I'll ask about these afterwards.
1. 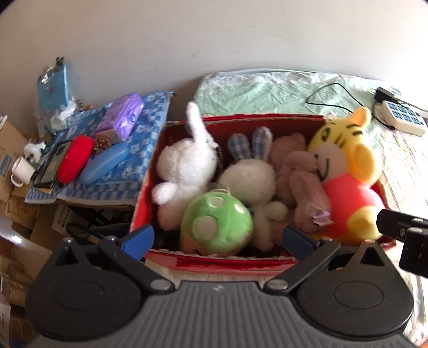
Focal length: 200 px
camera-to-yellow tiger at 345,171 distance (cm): 19.0
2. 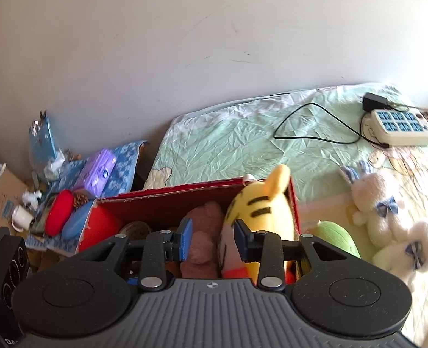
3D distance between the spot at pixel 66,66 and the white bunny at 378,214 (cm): 90.7
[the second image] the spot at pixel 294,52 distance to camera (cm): 44.5
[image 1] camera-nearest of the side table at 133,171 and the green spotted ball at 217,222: green spotted ball
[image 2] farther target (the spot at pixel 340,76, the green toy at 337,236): spot at pixel 340,76
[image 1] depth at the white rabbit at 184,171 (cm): 22.3
